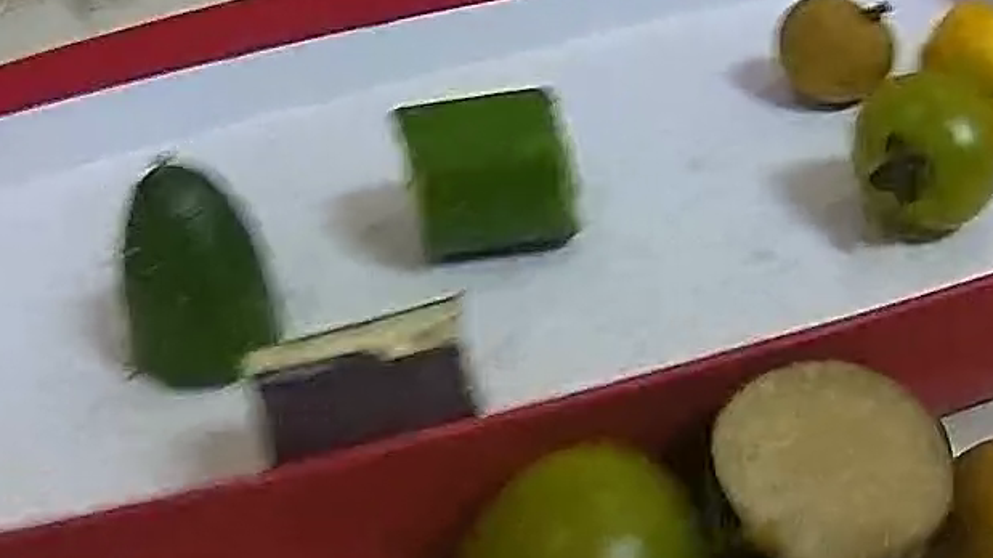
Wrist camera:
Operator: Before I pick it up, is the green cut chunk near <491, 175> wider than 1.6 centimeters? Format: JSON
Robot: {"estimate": true}
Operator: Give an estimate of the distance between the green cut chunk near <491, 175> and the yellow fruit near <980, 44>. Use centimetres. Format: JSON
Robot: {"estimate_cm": 12.8}
